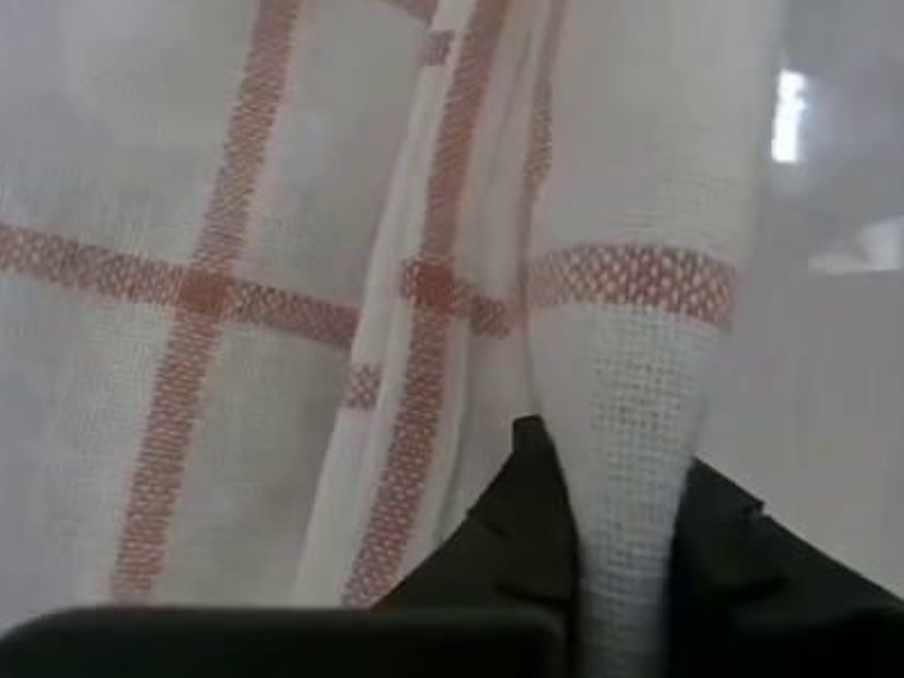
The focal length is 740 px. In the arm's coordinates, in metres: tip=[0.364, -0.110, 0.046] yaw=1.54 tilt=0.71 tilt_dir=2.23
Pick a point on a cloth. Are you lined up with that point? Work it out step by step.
Cloth: at (270, 197)
Going straight down, the gripper lands at: (468, 453)
Error right in the image ≈ -0.036 m
Error up in the image ≈ 0.045 m
Image right, in the arm's axes = (cos(yaw), sin(yaw)) = (cos(1.54), sin(1.54)) = (0.031, 1.000)
Image up, in the arm's axes = (-sin(yaw), cos(yaw)) = (-1.000, 0.031)
Move = error right × image right + error up × image up = -0.036 × (0.031, 1.000) + 0.045 × (-1.000, 0.031) = (-0.046, -0.035) m
New position = tip + move = (0.364, -0.110) + (-0.046, -0.035) = (0.318, -0.145) m
Length of the move = √((-0.046)² + (-0.035)²) = 0.058 m
Lined up (within 0.02 m)? 0.058 ≥ 0.02, so no
